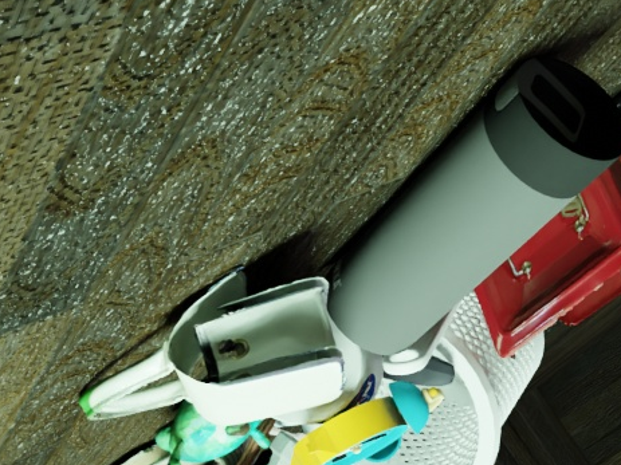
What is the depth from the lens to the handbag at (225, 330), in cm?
82.0
